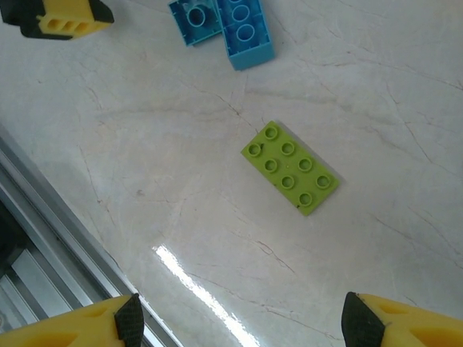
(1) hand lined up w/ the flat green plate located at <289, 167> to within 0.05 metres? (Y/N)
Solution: Y
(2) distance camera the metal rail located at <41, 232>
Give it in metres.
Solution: around 0.27 metres
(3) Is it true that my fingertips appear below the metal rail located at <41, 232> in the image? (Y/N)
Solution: Y
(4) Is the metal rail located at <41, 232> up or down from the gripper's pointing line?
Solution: down
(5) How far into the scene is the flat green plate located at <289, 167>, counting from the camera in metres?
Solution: around 0.21 metres
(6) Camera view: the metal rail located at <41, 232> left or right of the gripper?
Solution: left
